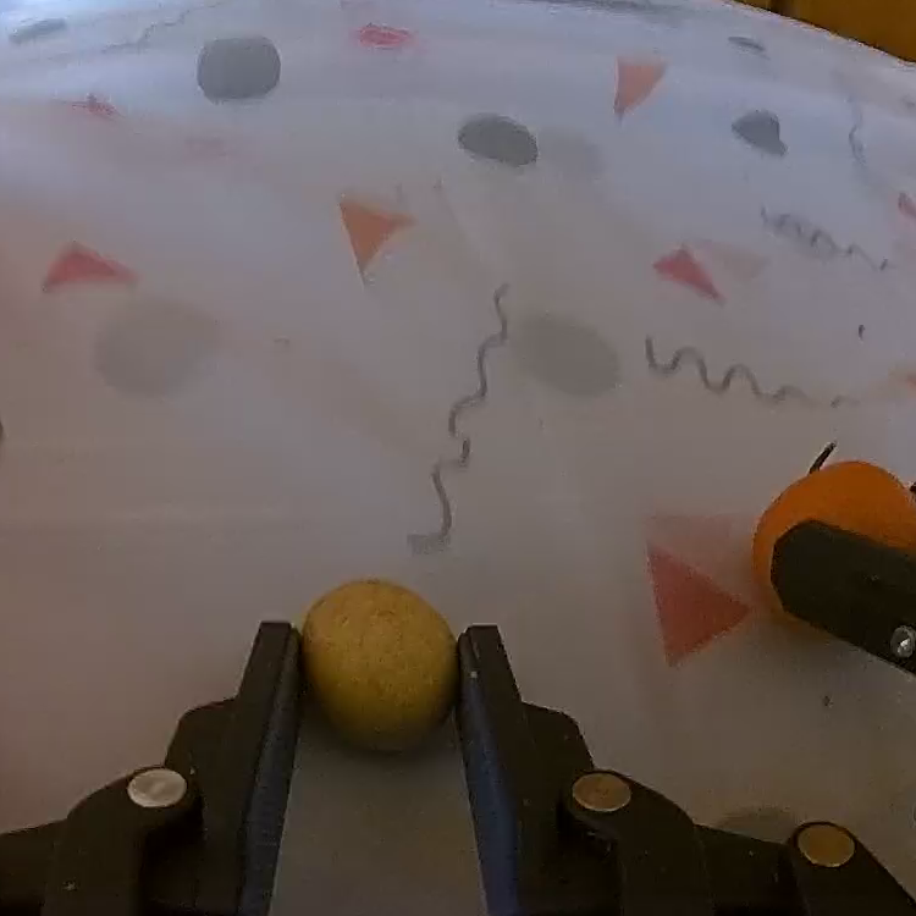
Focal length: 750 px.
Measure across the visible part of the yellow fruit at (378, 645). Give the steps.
True span ≈ 2.8 cm
Endpoints: (378, 579), (378, 754)
Span in the image = 754 − 579 = 175 px
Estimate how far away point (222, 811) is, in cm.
7.8
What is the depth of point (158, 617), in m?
0.131
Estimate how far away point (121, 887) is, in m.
0.063
